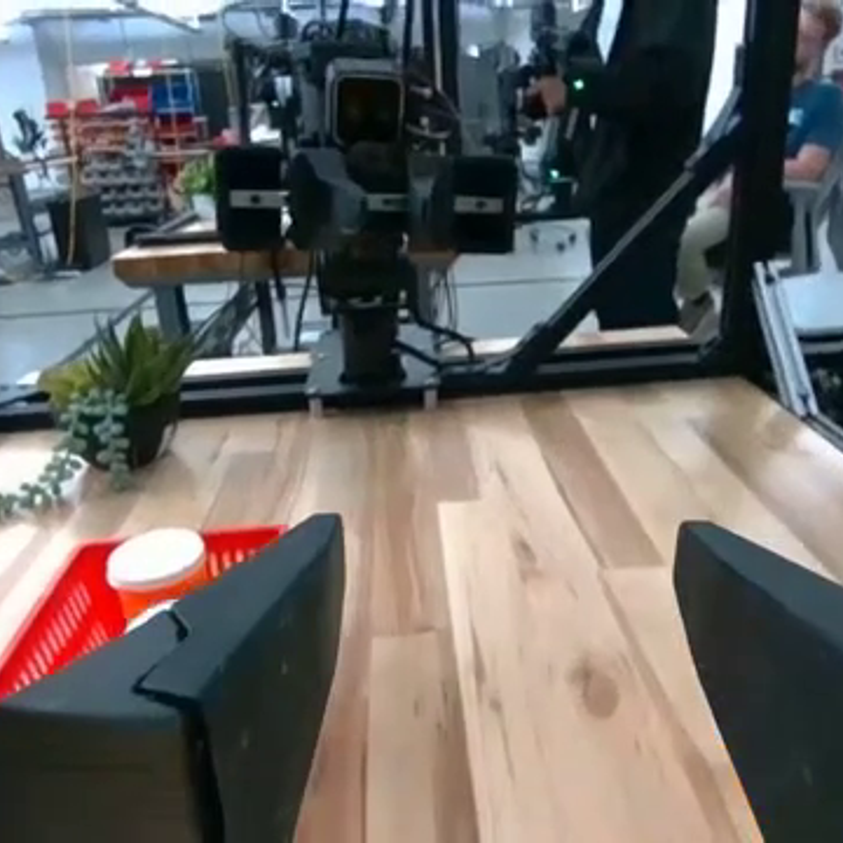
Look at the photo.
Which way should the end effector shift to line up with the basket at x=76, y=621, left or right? left
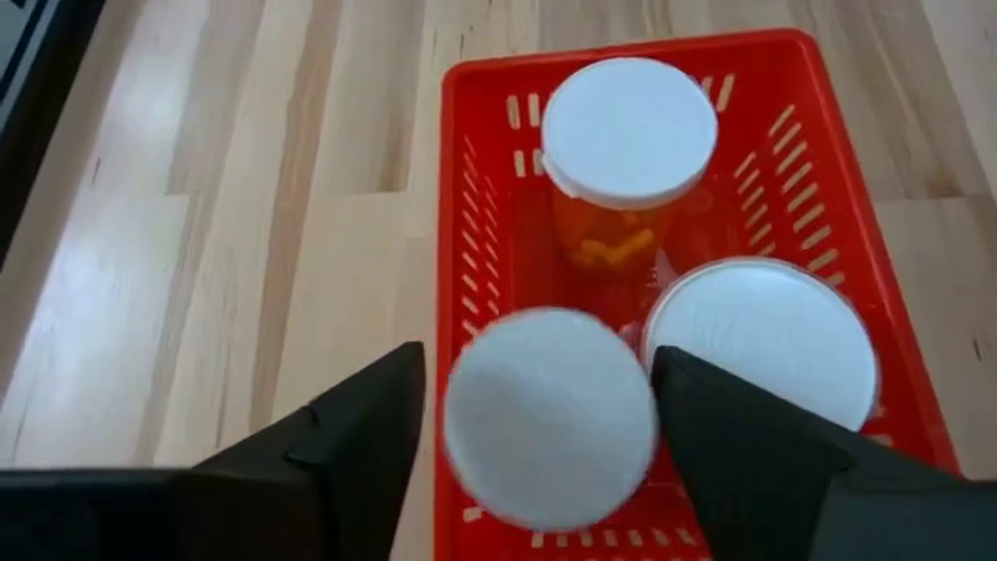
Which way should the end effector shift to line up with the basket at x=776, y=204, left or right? right
